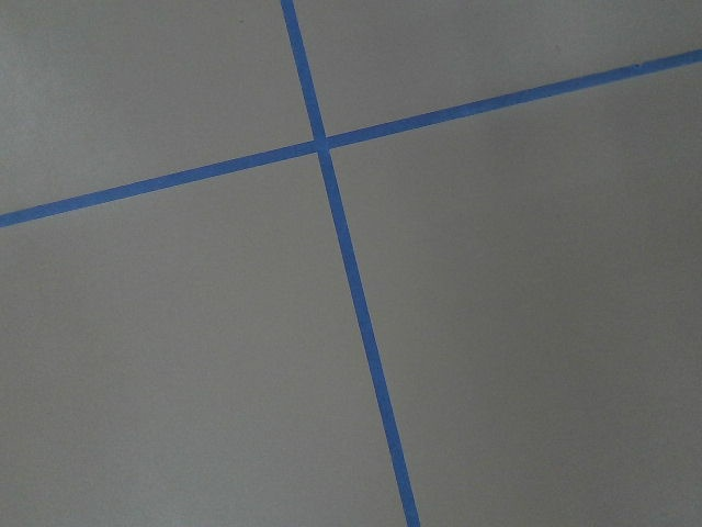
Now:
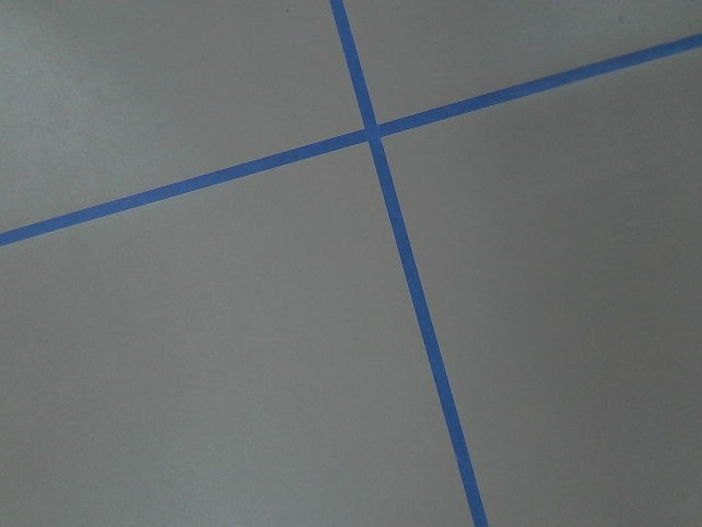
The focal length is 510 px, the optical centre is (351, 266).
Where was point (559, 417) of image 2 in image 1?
[489, 420]
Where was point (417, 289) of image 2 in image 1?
[359, 296]
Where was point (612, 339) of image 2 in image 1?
[539, 348]
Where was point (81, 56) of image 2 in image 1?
[32, 54]
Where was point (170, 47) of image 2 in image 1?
[123, 50]
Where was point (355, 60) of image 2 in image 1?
[307, 73]
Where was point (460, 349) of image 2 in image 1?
[398, 354]
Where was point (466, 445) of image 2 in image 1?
[401, 445]
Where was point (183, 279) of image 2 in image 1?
[130, 280]
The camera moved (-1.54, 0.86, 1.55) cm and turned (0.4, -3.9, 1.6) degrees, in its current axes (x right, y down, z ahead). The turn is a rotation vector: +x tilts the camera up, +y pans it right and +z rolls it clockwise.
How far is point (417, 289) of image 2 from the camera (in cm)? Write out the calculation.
In image 1: (359, 296)
Lens distortion: small
Corrected for the turn = (359, 296) rotated by (-0.4, 3.9, -1.6) degrees = (395, 299)
Disparity in x = 395 - 417 = -22 px
Pixels from centre = 395 - 351 = 44 px
Depth = (focal length × move right - pixels from centre × move ahead) / disparity = (510 × (-1.54) - 44 × 1.55) / (-22) = (-785.4 - 68.2) / (-22) = -853.6 / (-22) = 38.8 cm
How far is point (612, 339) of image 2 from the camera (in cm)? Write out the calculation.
In image 1: (539, 348)
Lens distortion: small
Corrected for the turn = (539, 348) rotated by (-0.4, 3.9, -1.6) degrees = (582, 348)
Disparity in x = 582 - 612 = -30 px
Pixels from centre = 582 - 351 = 231 px
Depth = (focal length × move right - pixels from centre × move ahead) / disparity = (510 × (-1.54) - 231 × 1.55) / (-30) = (-785.4 - 358.05) / (-30) = -1143.45 / (-30) = 38.1 cm
